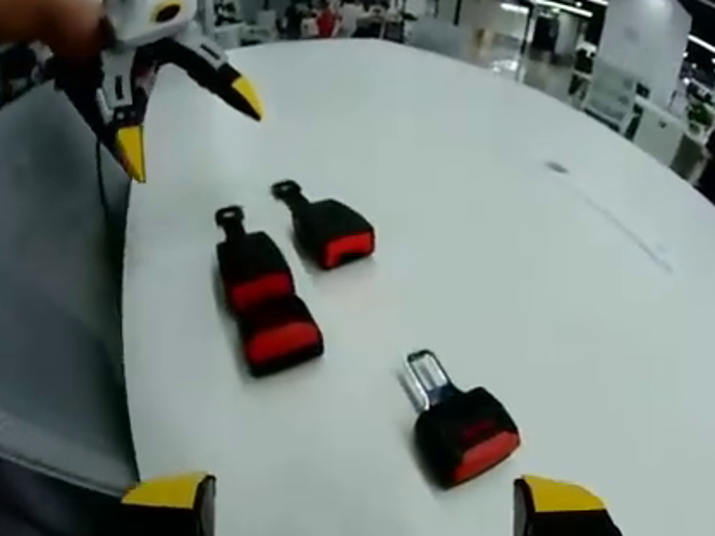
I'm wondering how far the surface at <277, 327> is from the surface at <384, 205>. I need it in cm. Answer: around 21.1 cm
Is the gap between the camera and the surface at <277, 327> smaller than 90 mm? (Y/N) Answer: N
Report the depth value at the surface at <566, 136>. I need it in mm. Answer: around 696 mm
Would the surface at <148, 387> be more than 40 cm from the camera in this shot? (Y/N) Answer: N
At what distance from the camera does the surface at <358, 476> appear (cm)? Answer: around 18.3 cm
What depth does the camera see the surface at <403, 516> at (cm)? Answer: around 16.6 cm
